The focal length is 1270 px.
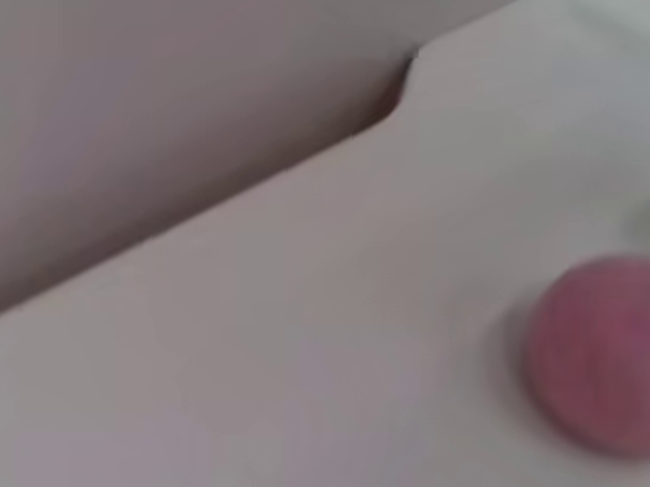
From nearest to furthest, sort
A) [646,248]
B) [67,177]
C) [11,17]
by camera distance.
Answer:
1. [11,17]
2. [67,177]
3. [646,248]

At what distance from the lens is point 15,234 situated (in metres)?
0.396

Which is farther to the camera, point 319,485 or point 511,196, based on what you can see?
point 511,196

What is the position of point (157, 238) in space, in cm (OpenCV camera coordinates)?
(-5.5, -0.2, 41.5)

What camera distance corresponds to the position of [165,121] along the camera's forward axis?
16.36 inches

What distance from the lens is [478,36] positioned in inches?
20.95

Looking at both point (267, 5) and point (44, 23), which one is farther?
point (267, 5)

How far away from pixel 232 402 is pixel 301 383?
0.024 metres

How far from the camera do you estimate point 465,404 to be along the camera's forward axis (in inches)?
15.68

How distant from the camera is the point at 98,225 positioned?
430 mm

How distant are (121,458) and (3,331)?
0.055 meters

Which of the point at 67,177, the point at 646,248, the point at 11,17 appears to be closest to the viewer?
the point at 11,17

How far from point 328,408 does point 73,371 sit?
3.04 inches

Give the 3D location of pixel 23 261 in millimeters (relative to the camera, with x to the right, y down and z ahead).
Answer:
(-98, 6, 411)

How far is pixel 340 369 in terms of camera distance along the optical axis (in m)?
0.395

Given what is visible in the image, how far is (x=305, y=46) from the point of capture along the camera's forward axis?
451 mm

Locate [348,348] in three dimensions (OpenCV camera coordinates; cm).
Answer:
(0.8, 3.3, 40.2)

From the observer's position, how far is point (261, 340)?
1.296 ft

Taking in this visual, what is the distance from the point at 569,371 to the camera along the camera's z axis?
1.279ft

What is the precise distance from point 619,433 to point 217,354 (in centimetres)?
12.4

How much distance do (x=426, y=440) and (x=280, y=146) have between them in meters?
0.149

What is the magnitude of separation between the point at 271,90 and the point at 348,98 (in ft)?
0.188
